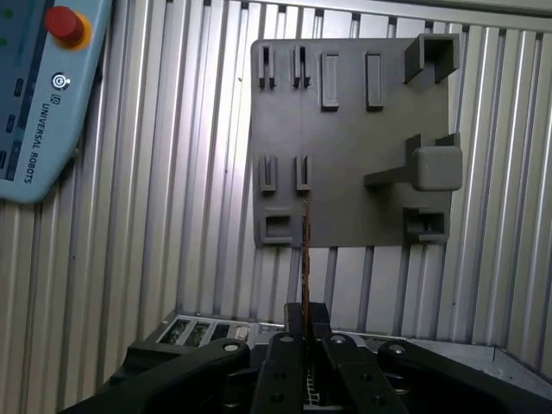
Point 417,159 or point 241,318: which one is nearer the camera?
Point 417,159.
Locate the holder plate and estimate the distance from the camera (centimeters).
345,154, 35 cm
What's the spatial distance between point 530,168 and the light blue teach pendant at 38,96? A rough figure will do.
50 cm.
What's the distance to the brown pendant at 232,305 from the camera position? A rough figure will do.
I can't see the brown pendant here.
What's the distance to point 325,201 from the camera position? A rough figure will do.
35 cm.
